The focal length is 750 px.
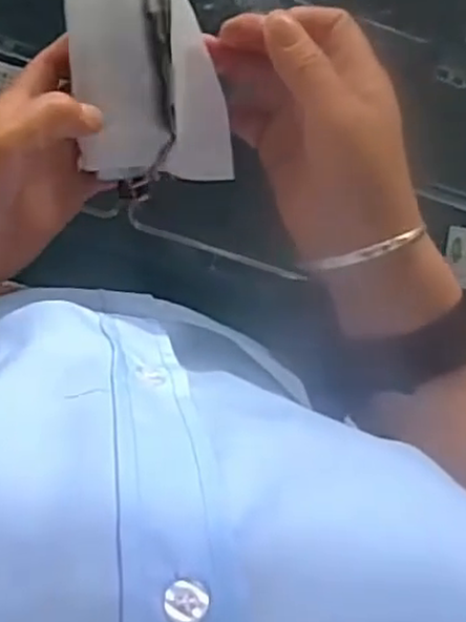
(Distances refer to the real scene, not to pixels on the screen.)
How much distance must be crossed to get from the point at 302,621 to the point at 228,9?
0.24 metres

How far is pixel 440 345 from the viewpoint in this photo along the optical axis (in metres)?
0.34

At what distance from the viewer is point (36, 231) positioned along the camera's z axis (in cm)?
38.6

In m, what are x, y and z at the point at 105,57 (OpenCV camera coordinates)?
(-0.065, -0.129, 0.360)

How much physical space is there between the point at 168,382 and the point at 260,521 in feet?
0.23

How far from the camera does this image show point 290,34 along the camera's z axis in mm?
318

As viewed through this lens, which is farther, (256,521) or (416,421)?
(416,421)

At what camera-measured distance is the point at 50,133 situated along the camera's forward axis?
0.34 metres

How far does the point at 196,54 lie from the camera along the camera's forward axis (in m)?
0.33

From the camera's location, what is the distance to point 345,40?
13.31 inches

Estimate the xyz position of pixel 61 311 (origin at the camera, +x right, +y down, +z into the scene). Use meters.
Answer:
(-0.068, -0.001, 0.298)

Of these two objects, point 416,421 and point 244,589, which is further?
point 416,421

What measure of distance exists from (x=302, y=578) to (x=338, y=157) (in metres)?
0.18

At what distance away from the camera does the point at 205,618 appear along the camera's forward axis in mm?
203

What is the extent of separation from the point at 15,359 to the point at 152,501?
0.07m

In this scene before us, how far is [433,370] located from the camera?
346 millimetres

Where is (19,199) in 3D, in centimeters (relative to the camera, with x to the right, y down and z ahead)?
(-10.5, -5.5, 35.7)

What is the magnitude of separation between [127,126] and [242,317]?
0.621ft

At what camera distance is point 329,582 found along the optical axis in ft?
0.72

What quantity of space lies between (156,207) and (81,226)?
0.175 ft
